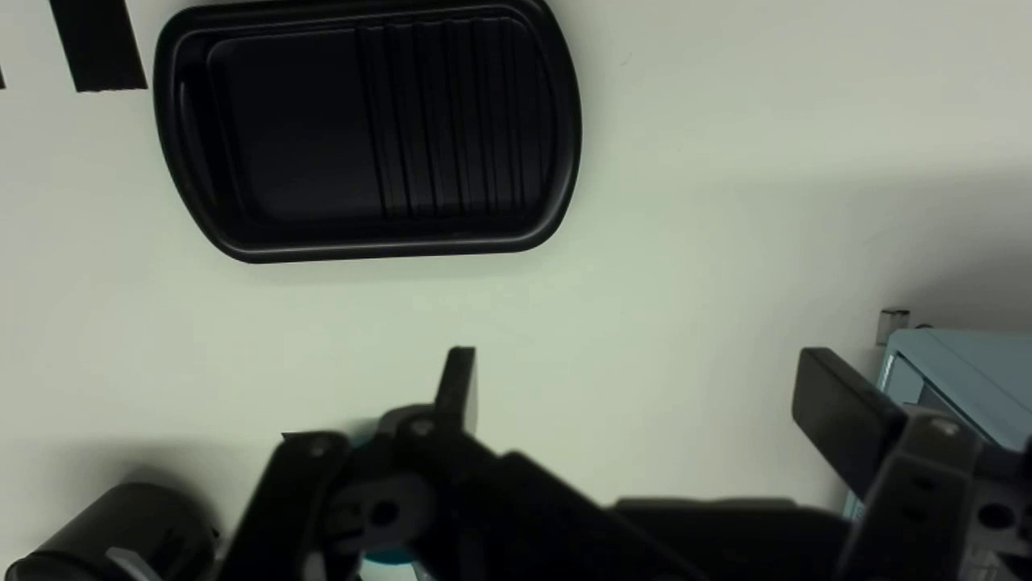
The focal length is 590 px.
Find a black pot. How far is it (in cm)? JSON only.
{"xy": [141, 520], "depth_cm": 45.5}
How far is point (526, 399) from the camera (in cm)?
44.6
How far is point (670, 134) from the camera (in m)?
0.369
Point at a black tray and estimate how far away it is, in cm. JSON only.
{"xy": [363, 130], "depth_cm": 38.0}
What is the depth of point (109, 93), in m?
0.387
